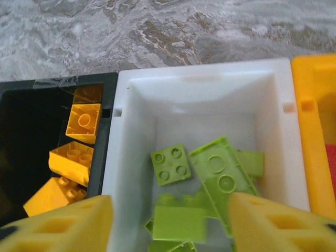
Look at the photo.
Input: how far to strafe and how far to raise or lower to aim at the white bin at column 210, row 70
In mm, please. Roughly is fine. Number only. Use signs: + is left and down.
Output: -28, -46
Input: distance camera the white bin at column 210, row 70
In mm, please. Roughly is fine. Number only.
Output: 141
